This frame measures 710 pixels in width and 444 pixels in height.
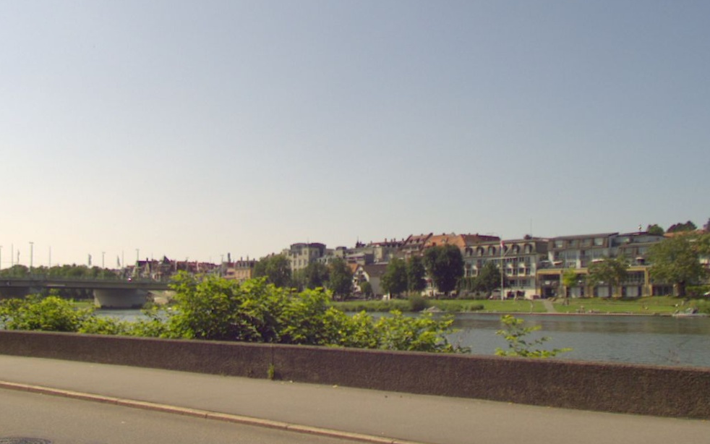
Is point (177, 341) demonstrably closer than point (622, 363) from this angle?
No

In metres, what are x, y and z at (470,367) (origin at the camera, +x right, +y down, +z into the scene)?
(1.56, 1.96, 10.08)

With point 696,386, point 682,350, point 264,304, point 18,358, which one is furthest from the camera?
point 18,358

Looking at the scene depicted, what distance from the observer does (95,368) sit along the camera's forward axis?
1456 centimetres

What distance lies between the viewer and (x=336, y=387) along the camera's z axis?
445 inches

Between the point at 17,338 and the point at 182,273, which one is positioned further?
the point at 17,338

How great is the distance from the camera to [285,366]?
11904 mm

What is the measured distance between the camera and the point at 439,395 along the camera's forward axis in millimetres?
10299

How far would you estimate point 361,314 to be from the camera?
500 inches

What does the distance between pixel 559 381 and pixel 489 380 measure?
950 millimetres

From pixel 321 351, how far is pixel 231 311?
282 centimetres

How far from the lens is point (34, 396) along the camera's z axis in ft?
36.2

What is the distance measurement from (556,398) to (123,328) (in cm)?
1105

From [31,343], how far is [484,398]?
11.5 m

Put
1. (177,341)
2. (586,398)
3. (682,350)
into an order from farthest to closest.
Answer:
(177,341) → (682,350) → (586,398)

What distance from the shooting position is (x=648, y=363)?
917 centimetres

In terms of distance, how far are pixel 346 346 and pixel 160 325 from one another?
532 centimetres

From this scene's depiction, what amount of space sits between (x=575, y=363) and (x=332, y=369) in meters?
3.71

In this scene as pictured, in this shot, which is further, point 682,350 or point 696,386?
point 682,350

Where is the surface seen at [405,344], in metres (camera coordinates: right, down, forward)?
(0.83, 2.04, 12.36)

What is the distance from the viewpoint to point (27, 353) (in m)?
16.4

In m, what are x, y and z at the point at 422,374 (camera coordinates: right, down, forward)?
(0.96, 2.15, 10.48)

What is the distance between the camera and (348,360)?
36.8ft
